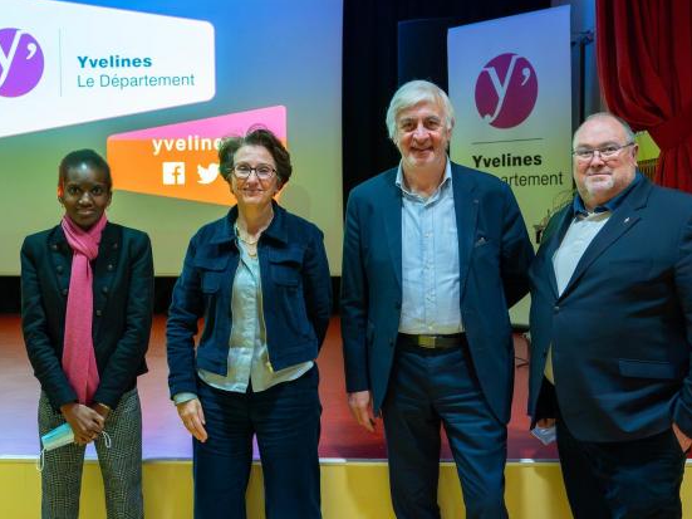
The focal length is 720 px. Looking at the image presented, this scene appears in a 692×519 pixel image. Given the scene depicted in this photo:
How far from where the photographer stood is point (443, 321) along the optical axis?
1.83 metres

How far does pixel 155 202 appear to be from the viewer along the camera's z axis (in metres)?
5.38

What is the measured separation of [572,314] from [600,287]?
3.7 inches

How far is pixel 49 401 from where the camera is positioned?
1.97 m

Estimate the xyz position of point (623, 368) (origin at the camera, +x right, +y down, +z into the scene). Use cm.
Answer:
(63, 25, 164)

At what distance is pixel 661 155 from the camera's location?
345 cm

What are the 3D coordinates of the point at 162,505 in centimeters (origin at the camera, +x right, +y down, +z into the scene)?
(-59, 79, 231)

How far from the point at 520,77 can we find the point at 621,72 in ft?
3.00

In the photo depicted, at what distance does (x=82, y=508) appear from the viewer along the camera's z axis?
231cm

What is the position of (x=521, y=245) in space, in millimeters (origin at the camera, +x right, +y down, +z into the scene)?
(459, -36, 1894)

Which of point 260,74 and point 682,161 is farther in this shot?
point 260,74

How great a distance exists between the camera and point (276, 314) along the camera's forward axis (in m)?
1.86

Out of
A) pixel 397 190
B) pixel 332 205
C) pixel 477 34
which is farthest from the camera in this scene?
pixel 332 205

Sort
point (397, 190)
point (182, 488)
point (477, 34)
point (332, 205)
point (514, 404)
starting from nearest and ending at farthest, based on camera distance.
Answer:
1. point (397, 190)
2. point (182, 488)
3. point (514, 404)
4. point (477, 34)
5. point (332, 205)

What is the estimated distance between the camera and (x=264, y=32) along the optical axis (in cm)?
529

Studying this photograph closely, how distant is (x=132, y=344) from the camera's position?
1.97m

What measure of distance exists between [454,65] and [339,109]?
1.02 metres

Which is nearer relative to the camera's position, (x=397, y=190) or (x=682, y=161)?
(x=397, y=190)

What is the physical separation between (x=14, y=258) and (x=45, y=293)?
408 centimetres

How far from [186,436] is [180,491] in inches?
15.7

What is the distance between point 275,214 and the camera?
1922mm

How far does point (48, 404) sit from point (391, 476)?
97cm
